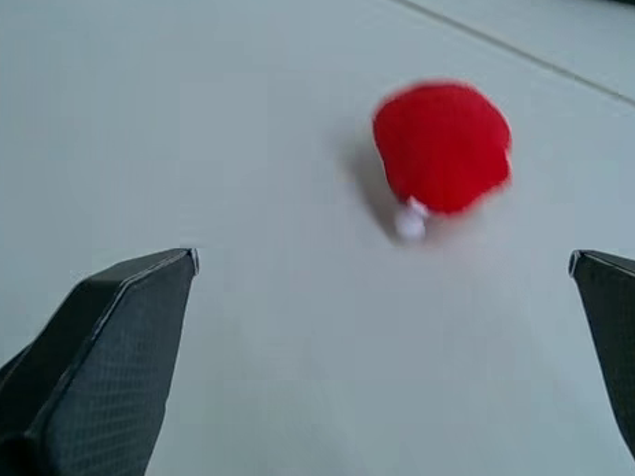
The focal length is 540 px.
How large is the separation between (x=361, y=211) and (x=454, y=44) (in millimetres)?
184

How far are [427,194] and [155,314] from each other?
13.5 centimetres

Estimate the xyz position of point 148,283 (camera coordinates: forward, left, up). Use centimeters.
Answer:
(8.2, 2.5, -0.7)

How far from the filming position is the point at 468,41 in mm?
356

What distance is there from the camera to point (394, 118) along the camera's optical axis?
0.207 meters

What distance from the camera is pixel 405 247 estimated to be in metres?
0.215

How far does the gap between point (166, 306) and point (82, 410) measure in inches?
1.08

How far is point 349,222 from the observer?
0.218 metres

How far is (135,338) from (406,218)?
0.155m

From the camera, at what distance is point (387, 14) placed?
351 millimetres

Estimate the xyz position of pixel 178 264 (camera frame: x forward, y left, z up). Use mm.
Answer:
(97, 24, -5)

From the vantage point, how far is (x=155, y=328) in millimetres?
83

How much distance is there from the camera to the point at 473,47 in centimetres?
35.1

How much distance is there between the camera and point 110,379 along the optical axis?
0.069 meters

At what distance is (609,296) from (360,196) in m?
0.146

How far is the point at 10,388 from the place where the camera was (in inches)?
2.40

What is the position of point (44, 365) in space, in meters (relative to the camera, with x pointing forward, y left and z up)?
(0.063, 0.031, -0.014)
